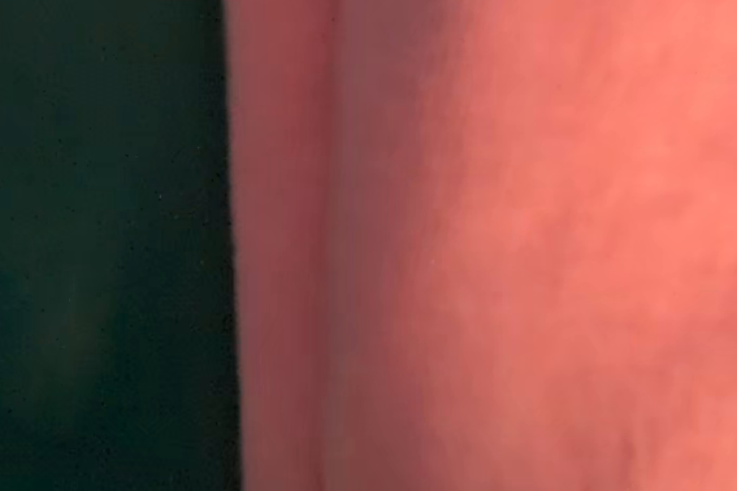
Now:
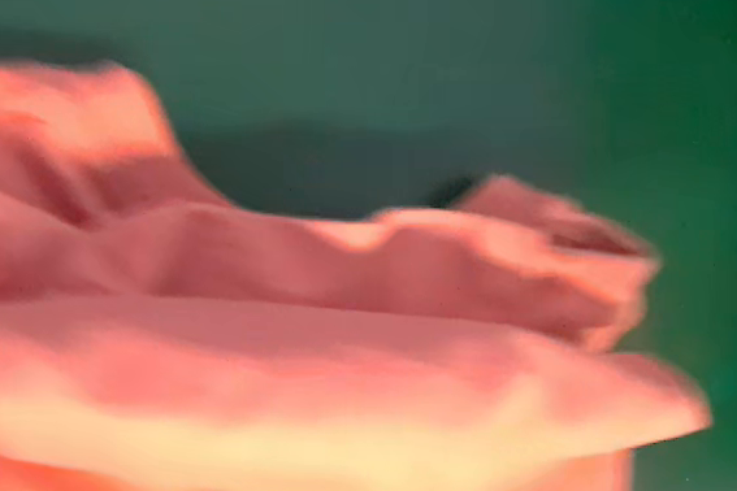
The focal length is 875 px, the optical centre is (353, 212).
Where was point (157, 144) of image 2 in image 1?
out of view
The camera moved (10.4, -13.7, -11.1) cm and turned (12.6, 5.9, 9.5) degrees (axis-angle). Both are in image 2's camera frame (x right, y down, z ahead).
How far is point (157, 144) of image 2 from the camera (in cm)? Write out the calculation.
Same point in image 1: out of view, so can't triangulate
Depth ≈ 23.7 cm
